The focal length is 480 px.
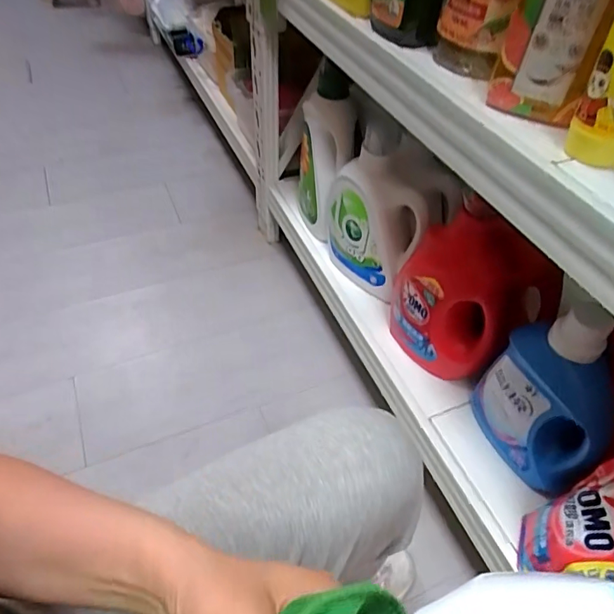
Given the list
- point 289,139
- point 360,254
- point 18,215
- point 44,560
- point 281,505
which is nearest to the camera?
point 44,560

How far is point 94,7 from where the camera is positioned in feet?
6.300

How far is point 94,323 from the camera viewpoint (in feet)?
3.352

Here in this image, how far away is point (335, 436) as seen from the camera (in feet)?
1.232

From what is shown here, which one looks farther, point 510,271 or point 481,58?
point 510,271

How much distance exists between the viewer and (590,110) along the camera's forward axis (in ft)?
1.232

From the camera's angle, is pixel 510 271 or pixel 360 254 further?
pixel 360 254

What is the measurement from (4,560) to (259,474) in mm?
165

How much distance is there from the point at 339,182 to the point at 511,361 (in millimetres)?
392

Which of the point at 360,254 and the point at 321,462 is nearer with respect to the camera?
the point at 321,462

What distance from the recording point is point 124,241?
3.973 ft

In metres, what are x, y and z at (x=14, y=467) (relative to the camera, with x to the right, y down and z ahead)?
(-0.189, 0.104, 0.308)

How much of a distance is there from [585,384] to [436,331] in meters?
0.210

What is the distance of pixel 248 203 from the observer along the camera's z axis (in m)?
1.203

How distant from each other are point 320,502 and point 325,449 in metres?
0.038

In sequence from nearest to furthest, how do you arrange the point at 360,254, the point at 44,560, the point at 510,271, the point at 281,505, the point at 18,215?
the point at 44,560, the point at 281,505, the point at 510,271, the point at 360,254, the point at 18,215

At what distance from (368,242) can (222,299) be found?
17.16 inches

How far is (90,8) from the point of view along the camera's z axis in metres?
1.936

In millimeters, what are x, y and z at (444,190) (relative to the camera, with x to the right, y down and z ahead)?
(225, -191, 781)

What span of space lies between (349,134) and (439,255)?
0.341 metres

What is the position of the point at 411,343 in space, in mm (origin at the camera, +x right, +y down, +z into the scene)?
(174, 61, 794)

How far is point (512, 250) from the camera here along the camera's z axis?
2.047 feet

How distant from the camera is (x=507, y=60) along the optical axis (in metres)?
0.437
